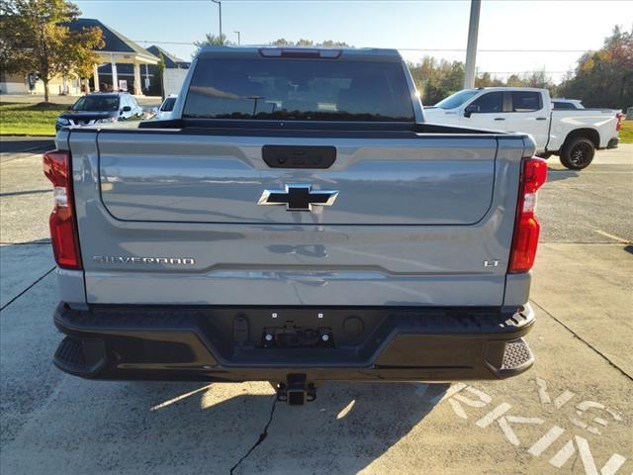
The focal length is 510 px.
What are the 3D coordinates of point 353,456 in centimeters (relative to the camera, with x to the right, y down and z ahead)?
(20, 120, 280)

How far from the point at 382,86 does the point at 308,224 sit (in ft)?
6.76

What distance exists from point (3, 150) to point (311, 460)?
17062 millimetres

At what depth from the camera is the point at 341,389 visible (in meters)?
3.47

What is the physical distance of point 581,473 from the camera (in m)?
2.70

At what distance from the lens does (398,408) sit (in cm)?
327

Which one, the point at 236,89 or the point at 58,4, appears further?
the point at 58,4

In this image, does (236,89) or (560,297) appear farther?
(560,297)

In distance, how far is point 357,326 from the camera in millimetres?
2398

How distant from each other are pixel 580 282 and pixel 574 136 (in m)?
10.5

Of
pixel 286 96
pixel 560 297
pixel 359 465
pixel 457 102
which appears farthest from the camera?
pixel 457 102

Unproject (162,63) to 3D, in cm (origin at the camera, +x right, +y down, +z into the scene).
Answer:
(-1671, -1886, 5534)

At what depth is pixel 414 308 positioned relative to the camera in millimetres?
2387

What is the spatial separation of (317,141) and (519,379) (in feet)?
8.19

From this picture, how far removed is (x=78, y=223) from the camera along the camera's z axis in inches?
87.9

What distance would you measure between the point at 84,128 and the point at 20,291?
3.51m

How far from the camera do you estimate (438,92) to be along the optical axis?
3762cm

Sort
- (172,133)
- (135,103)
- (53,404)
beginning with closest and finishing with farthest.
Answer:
(172,133)
(53,404)
(135,103)

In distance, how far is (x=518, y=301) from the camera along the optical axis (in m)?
2.39

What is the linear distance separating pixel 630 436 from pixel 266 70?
3.38 metres

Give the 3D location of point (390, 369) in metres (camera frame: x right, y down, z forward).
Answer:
(0.34, 0.61, 2.37)

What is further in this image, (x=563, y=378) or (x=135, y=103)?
(x=135, y=103)

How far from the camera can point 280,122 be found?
3697 mm
